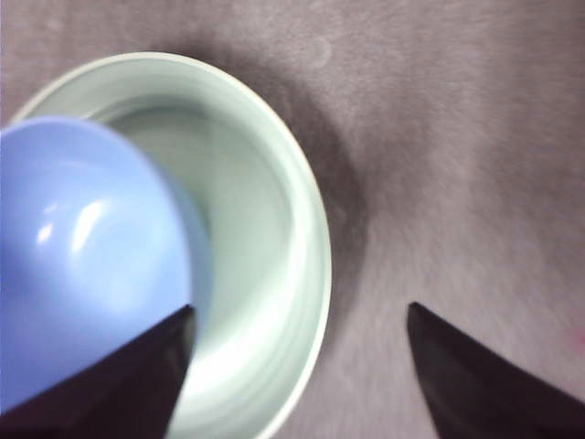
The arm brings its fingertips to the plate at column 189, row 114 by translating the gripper 0.06 m to the left, 0.04 m up and 0.12 m forward.
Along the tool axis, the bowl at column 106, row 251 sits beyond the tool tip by 0.10 m.
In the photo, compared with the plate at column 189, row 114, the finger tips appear lower.
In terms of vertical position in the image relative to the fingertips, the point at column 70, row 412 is further down.
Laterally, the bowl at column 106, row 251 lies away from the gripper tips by 0.11 m to the left.
